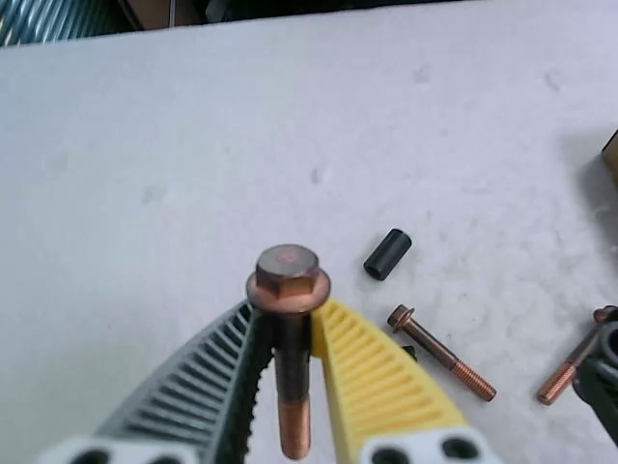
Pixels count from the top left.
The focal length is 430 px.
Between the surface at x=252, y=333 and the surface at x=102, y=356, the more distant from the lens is the surface at x=102, y=356.
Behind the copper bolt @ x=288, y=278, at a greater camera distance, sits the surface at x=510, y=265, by 21.1 cm.
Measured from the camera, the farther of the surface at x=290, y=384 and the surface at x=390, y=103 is the surface at x=390, y=103.
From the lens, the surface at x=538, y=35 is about 45.2 cm away.
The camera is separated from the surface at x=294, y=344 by 12.4 cm.
